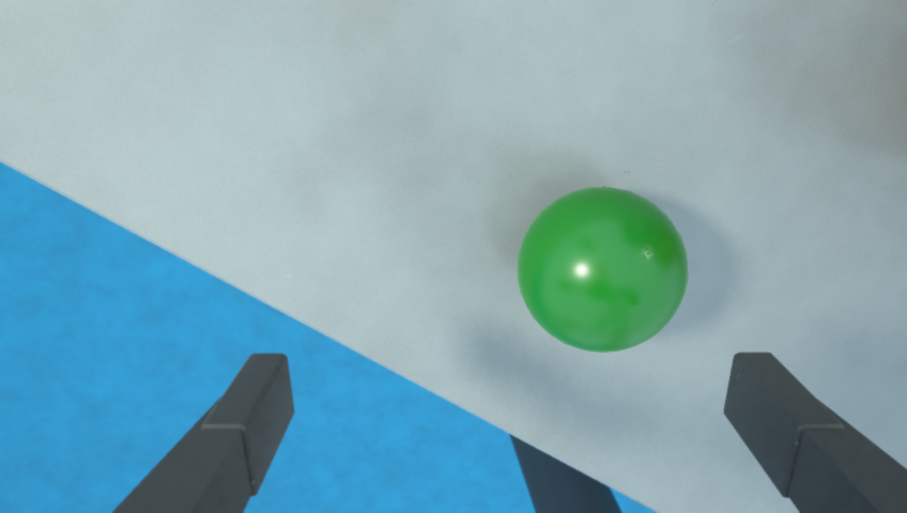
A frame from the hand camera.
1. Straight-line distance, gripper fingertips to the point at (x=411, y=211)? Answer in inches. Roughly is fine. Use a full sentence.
The Euclidean distance from the gripper fingertips to the point at (x=411, y=211) is 3 inches.
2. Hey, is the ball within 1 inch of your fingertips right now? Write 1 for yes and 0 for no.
0
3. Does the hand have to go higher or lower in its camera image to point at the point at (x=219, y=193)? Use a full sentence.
For the jaws to point directly at the point at (x=219, y=193), the camera frame direction is up.
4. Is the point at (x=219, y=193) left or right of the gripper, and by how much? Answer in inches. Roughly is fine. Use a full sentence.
Measured left/right from the fingertips, the point at (x=219, y=193) sits 3 inches to the left.
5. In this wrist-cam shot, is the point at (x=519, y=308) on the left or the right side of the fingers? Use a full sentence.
Relative to the end effector, the point at (x=519, y=308) falls on the right.
